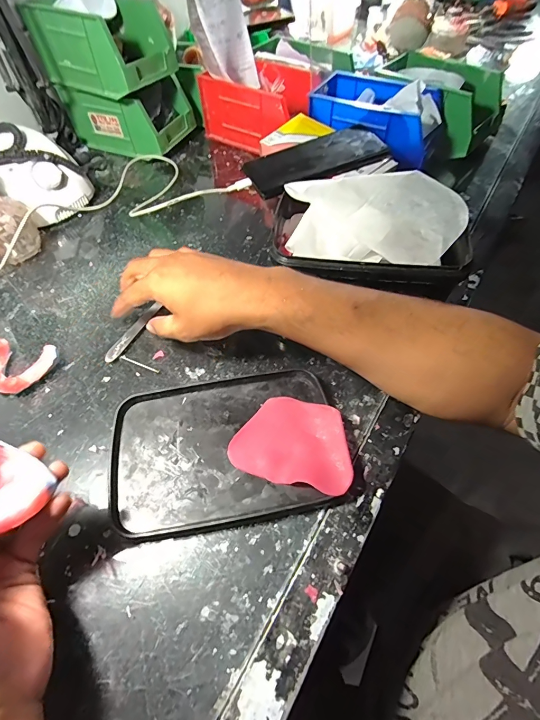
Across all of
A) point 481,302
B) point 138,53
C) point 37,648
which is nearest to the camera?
point 37,648

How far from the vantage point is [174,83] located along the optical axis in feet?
1.84

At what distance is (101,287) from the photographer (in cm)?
42.3

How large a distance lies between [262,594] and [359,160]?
0.44m

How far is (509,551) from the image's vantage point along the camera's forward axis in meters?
0.45

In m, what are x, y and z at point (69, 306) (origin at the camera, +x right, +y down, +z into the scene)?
(-0.220, -0.058, 0.408)

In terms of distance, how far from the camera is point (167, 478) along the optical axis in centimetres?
29.5

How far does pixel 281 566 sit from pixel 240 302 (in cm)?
19.4

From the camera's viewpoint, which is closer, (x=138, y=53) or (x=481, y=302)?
(x=138, y=53)

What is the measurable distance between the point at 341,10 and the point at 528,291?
41.81 inches

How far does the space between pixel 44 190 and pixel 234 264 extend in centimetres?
31.8

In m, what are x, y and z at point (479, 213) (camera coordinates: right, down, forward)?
(0.269, -0.188, 0.477)

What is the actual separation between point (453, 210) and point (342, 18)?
3.085ft

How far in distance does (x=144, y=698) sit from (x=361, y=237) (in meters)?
0.38

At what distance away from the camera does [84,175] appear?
19.40 inches

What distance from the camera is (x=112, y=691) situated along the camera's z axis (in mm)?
223

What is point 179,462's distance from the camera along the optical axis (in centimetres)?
30.3

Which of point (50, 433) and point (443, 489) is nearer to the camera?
point (50, 433)

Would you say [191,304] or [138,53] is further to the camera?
[138,53]

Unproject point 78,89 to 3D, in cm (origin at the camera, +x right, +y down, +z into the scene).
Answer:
(-27.0, -38.1, 52.3)

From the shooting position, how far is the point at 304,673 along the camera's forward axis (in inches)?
8.95

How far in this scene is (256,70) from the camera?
57.3cm

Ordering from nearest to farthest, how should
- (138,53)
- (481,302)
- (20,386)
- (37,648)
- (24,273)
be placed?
(37,648)
(20,386)
(24,273)
(138,53)
(481,302)
